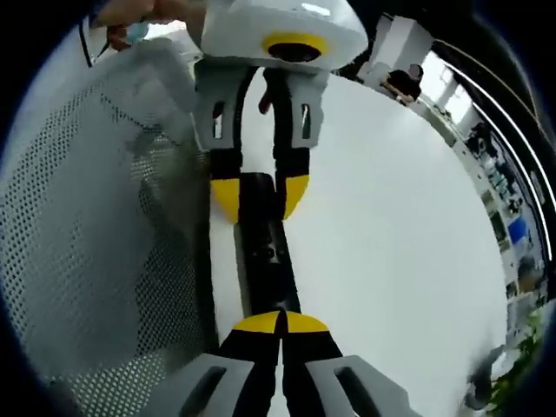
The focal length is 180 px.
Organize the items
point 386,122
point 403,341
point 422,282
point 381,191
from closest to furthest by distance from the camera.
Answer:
point 403,341, point 422,282, point 381,191, point 386,122

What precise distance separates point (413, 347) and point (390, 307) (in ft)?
0.244

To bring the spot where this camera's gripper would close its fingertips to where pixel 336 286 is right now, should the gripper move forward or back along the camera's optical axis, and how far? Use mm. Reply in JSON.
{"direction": "forward", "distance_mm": 32}

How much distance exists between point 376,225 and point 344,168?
91 mm

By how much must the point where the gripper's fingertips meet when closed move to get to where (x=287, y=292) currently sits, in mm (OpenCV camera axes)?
(-4, 0, 9)

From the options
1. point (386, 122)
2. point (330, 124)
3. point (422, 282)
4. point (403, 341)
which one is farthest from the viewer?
point (386, 122)

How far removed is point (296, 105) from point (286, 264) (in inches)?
4.89

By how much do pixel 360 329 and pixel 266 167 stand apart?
20.3 centimetres

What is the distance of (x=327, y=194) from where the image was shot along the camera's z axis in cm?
20.9

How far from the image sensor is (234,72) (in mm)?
88

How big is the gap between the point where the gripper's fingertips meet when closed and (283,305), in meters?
0.012

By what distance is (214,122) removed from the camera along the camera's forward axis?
10.9cm

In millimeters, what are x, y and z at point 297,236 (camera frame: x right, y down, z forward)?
(18, 15, 175)

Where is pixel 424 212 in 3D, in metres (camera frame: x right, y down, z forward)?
(0.257, -0.016, 0.249)

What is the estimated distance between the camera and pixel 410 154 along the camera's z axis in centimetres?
34.5

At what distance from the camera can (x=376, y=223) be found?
0.678 feet

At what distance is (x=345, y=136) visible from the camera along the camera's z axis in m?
0.287

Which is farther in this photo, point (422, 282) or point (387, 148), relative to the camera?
point (387, 148)

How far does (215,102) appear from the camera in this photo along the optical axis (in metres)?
0.100

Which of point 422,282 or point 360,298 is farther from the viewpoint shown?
point 422,282

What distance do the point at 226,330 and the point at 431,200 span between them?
40.4 cm

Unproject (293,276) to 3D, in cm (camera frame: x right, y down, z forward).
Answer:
(1.2, 4.6, 14.6)

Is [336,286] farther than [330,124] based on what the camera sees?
No

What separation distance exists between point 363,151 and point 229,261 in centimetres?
27.7

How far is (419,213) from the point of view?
24.3 cm

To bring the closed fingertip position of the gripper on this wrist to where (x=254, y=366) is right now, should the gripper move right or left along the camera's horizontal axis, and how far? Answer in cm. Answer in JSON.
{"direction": "left", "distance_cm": 2.0}

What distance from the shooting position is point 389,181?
258 millimetres
